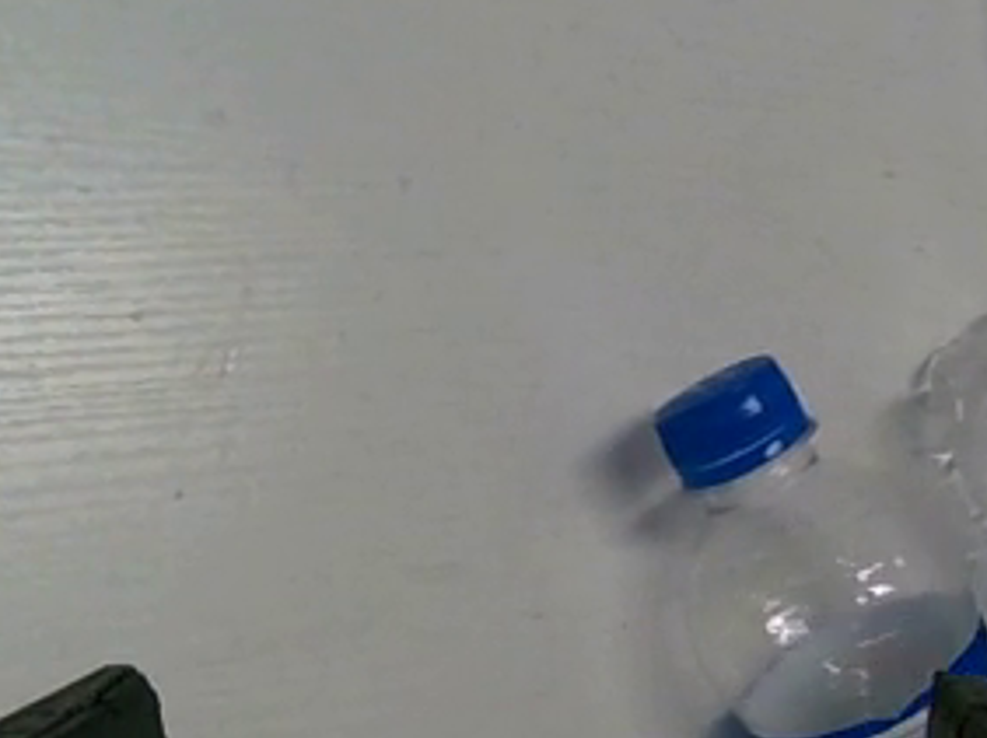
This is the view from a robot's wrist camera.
Operator: A scanner reads this picture one horizontal line at a time, beginning with the top line. Which of the bottle at (827, 596) or the blue cap at (740, 414) does it reach first?
Robot: The blue cap
Operator: Is the blue cap at (740, 414)'s pixel x-coordinate greater than half the image width?
Robot: Yes
